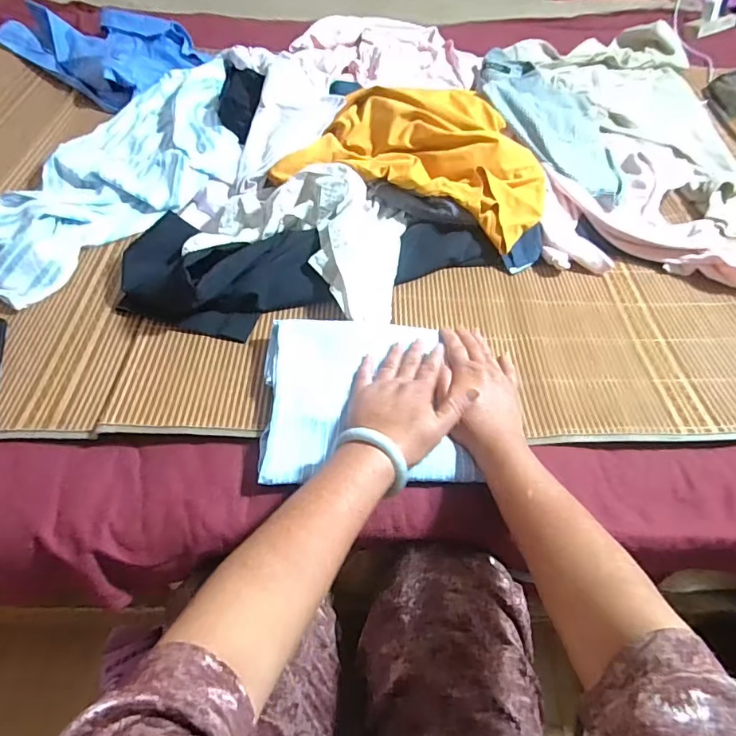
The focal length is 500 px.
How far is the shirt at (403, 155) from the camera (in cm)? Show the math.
Opposite edges: (300, 150), (538, 223)
Actual size ~ 37.7 cm
Size in pixels = sqrt((538 - 300)**2 + (223 - 150)**2) = 249 px
Distance from the camera = focal length * actual size / size in pixels = 500 * 37.7 / 249 = 75.7 cm
